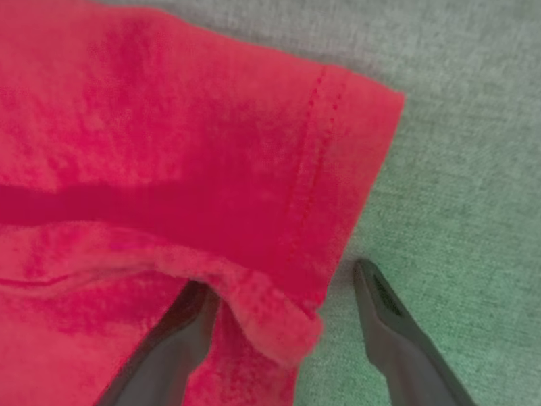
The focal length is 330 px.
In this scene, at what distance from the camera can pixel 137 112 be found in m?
0.08

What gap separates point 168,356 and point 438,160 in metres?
0.08

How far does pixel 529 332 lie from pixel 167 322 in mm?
96

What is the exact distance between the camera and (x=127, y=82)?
0.08 m

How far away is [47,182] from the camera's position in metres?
0.09

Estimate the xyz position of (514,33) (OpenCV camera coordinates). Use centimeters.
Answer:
(5.4, -3.8, 7.2)

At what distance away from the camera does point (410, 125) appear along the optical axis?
0.08m

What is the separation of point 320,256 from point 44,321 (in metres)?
0.09

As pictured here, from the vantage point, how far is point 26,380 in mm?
109

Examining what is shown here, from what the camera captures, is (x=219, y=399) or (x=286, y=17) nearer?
(x=286, y=17)

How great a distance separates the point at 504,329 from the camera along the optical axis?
8.8 centimetres

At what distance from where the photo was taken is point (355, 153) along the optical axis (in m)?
0.08

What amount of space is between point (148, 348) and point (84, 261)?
34mm

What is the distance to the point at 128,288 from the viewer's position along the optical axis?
9.6cm

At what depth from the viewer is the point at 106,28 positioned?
78 mm

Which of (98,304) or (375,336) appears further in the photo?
(98,304)

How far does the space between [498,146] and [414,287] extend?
0.04 metres

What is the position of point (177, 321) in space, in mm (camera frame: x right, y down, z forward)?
(-21, 27, 76)

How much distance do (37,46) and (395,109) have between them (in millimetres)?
87

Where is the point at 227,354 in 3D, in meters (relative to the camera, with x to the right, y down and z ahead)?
(-0.013, 0.046, 0.100)
